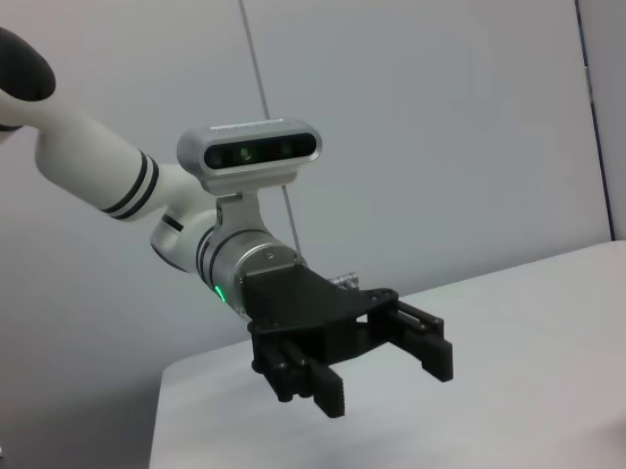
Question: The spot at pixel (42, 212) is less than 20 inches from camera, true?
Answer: no

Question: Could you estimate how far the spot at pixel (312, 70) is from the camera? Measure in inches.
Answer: Depth: 31.0 inches.

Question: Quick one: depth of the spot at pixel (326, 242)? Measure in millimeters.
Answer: That's 837 millimeters.

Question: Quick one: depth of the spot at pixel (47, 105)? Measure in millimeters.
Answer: The spot at pixel (47, 105) sits about 475 millimeters away.

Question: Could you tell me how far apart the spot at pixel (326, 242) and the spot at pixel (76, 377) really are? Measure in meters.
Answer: It comes to 0.334 meters.

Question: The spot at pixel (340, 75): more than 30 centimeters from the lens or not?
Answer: yes

